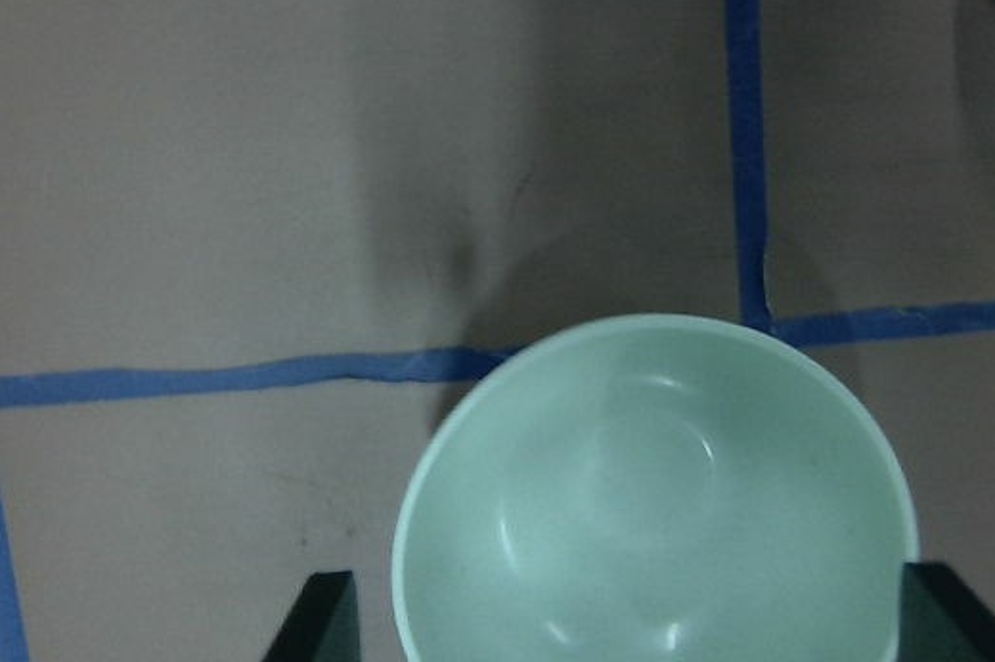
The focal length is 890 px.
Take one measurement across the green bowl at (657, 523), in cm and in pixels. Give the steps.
Physical size ~ 13.3 cm
Edge pixels: (398, 519), (913, 519)
Size in the image = 913 - 398 = 515 px
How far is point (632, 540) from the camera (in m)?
0.277
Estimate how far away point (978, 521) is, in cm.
29.0
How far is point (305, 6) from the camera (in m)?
0.254
